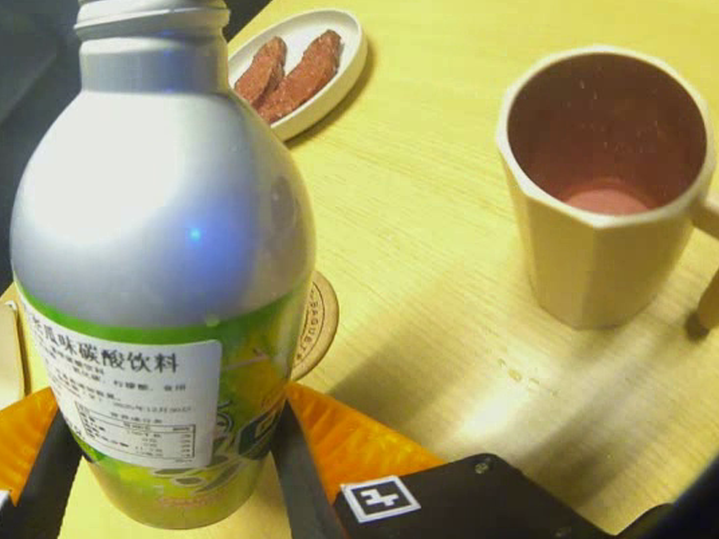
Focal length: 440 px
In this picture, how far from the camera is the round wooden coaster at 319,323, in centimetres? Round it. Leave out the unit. 25
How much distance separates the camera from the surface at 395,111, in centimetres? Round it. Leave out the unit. 33
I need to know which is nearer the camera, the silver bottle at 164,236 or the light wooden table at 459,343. silver bottle
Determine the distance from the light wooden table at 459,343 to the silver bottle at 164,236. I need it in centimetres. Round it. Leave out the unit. 18
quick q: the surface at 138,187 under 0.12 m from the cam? Yes.
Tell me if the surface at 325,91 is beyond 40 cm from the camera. No.
